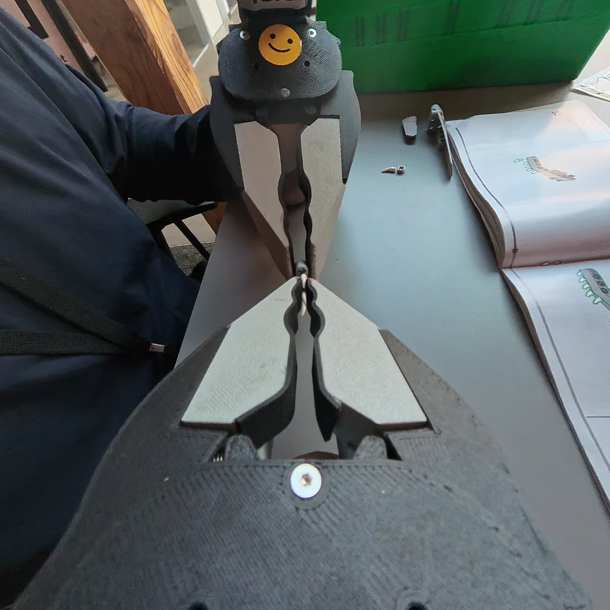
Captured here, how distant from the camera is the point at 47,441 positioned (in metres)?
0.174

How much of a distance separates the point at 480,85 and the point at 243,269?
347 millimetres

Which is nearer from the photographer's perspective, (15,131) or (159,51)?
(15,131)

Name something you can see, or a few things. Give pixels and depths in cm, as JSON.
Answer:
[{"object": "green box", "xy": [462, 39], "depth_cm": 26.7}, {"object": "grey beam", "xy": [437, 122], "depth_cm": 26.9}, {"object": "open instruction booklet", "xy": [544, 198], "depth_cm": 18.7}, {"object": "dark connector", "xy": [301, 268], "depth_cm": 15.5}]

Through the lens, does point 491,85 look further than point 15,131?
Yes

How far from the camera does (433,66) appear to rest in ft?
0.965

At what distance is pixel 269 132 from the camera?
0.506 feet

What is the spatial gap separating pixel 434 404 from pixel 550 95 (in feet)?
1.262

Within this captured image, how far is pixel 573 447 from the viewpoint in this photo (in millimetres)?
129

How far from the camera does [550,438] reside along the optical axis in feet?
0.434

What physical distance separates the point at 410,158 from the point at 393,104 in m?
0.115

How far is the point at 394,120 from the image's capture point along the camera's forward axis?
303 mm

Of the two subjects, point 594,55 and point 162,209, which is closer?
point 594,55

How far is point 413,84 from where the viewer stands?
0.315 m

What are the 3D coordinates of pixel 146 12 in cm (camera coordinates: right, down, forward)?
(-40.0, -73.8, 64.5)

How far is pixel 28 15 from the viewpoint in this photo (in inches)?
17.87

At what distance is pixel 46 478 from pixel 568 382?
328 millimetres

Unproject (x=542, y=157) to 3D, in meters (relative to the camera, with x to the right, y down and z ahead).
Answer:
(0.203, -0.126, 0.219)
